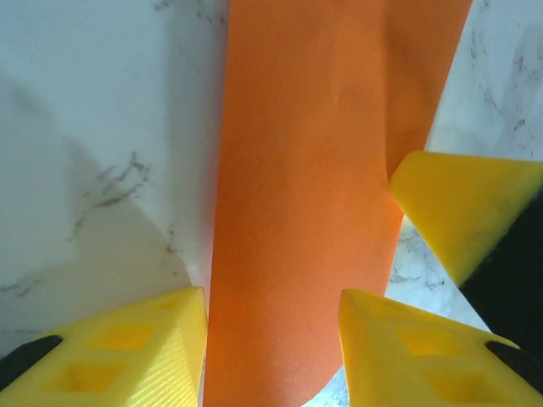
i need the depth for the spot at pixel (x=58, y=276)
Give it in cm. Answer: 6.8 centimetres.
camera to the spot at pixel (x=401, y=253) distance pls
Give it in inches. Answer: 6.2 inches.
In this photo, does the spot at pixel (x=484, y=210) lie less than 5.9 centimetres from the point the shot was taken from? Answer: No.
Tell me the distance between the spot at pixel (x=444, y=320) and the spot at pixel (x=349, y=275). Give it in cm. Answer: 6.5 centimetres.
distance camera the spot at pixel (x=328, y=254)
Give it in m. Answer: 0.121 metres.
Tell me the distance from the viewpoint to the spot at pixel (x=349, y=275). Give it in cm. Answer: 13.5 centimetres.
